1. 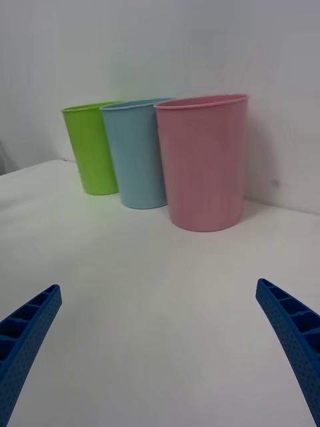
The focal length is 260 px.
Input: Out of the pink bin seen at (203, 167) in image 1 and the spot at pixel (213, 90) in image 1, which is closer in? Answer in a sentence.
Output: Looking at the pink bin seen at (203, 167) in image 1 and the spot at pixel (213, 90) in image 1, the camera sits closer to the pink bin seen at (203, 167) in image 1.
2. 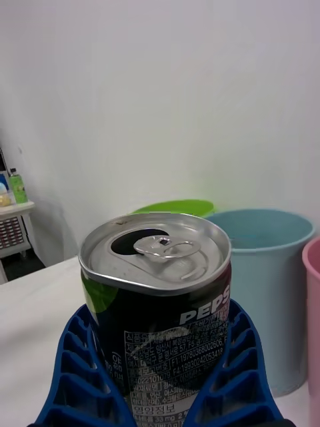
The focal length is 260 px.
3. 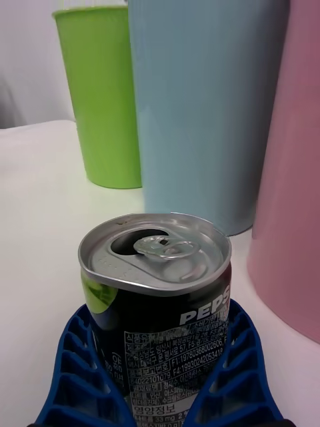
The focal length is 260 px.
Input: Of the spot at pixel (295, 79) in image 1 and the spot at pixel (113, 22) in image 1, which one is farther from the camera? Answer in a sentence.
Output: Out of the spot at pixel (113, 22) in image 1 and the spot at pixel (295, 79) in image 1, the one further from the camera is the spot at pixel (113, 22) in image 1.
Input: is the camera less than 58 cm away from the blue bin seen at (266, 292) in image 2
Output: Yes
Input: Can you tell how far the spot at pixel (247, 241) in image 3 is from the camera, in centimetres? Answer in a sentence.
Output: The spot at pixel (247, 241) in image 3 lies at roughly 28.7 cm from the camera.
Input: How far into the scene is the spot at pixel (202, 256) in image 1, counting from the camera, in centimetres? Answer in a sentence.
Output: Measured from the camera, the spot at pixel (202, 256) in image 1 is 42.6 cm away.
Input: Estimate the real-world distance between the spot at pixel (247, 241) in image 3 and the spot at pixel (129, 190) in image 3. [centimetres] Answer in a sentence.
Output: The distance of the spot at pixel (247, 241) in image 3 from the spot at pixel (129, 190) in image 3 is about 19.7 cm.
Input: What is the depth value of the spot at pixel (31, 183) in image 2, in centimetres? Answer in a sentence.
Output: Looking through the camera, the spot at pixel (31, 183) in image 2 is about 211.6 cm away.
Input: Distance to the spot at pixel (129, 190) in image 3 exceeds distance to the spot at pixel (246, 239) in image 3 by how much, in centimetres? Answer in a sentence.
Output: With the spot at pixel (246, 239) in image 3 set to zero depth, the spot at pixel (129, 190) in image 3 sits at 11.6 cm.
